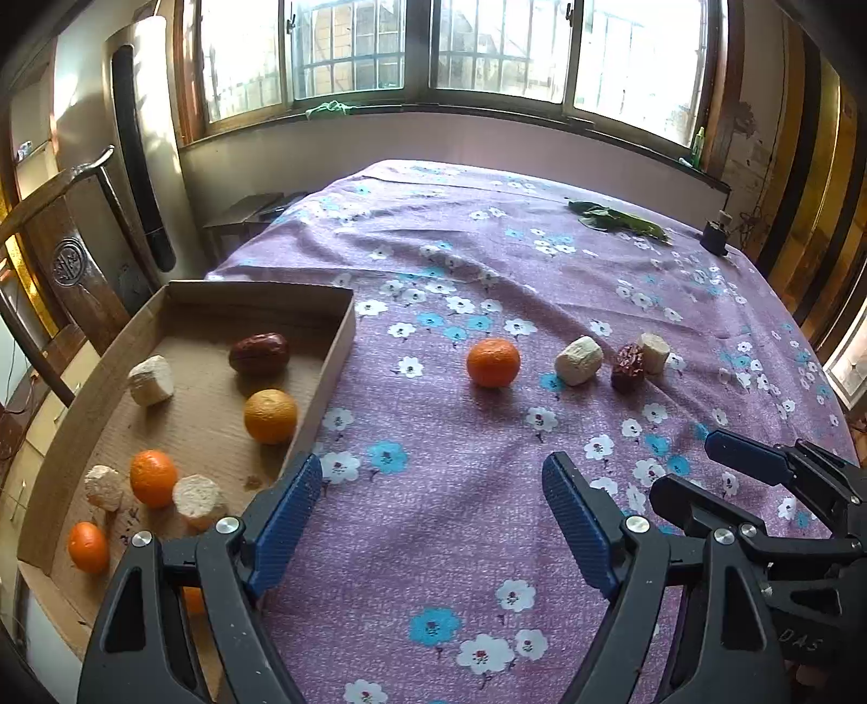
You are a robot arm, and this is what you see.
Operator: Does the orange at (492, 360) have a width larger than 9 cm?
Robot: No
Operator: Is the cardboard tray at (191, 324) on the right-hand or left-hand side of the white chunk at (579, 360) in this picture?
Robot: left
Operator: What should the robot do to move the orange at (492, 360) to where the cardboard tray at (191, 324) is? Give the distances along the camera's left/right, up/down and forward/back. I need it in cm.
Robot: 26.6 left, then 3.6 up, then 3.7 forward
